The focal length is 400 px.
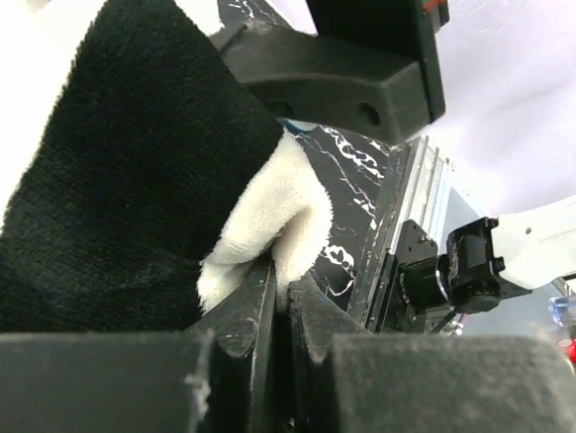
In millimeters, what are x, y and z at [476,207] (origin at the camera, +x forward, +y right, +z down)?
(710, 340, -16)

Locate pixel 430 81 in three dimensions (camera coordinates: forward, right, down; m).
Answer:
(0.103, 0.037, -0.035)

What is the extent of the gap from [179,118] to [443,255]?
16.72 inches

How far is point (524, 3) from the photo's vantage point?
1.626 ft

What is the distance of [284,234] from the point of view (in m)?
0.128

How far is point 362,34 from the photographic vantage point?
0.111 m

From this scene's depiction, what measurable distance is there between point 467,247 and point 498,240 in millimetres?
34

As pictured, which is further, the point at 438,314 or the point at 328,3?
the point at 438,314

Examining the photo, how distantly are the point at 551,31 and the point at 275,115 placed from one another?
1.795 feet

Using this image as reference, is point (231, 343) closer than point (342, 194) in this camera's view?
Yes

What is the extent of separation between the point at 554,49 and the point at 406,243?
0.322 m

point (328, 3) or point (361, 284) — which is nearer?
point (328, 3)

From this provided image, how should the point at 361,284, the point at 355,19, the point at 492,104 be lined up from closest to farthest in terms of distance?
the point at 355,19 < the point at 361,284 < the point at 492,104

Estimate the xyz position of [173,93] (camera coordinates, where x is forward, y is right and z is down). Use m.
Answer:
(0.096, -0.028, -0.030)

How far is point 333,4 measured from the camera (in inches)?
4.48

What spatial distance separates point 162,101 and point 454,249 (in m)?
0.403

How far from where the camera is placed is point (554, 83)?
54.9 cm

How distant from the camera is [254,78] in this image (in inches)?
4.90

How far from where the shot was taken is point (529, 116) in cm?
59.4

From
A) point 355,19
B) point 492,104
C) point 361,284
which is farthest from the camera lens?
point 492,104

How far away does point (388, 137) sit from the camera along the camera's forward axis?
0.111 m

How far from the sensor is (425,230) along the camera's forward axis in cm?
58.6

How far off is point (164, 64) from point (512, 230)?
0.381 metres
